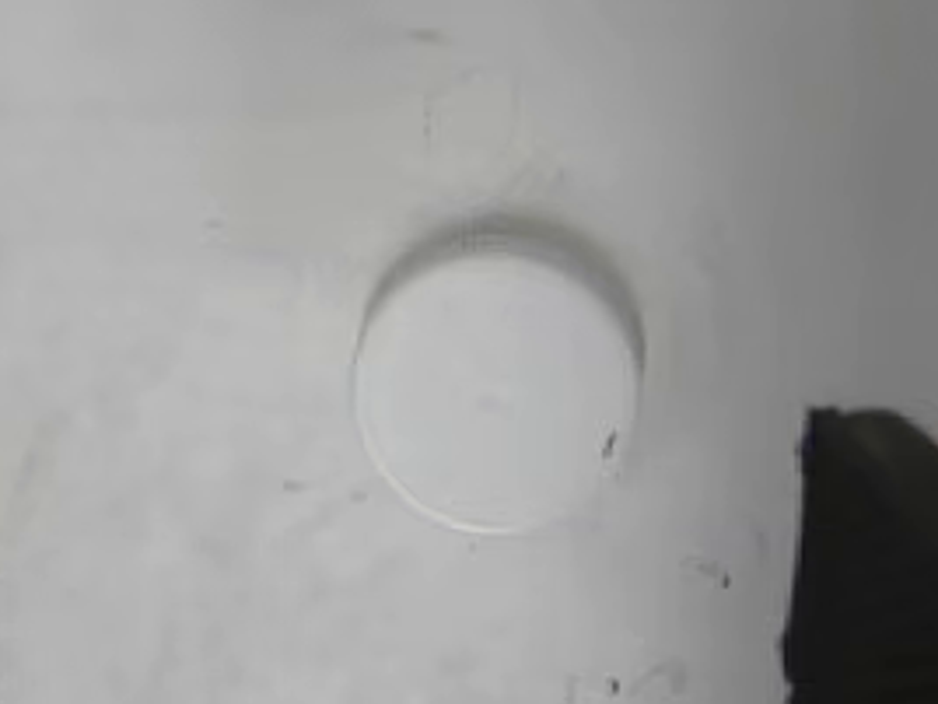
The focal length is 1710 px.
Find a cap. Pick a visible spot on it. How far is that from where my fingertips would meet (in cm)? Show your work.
Where the fingertips would meet: at (386, 548), depth: about 12.1 cm
Cap: at (498, 383), depth: about 22.4 cm
Forward = object depth - fingertip depth = 22.4 - 12.1 = 10.3 cm
Right of the fingertips: about 1.4 cm
Down from the fingertips: about 0.0 cm
Straight-line distance = sqrt(forward^2 + right^2 + down^2) = sqrt(10.3^2 + 1.4^2 + 0.0^2) = 10.4 cm
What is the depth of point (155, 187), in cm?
22.7
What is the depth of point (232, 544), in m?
0.236
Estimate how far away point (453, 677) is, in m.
0.237
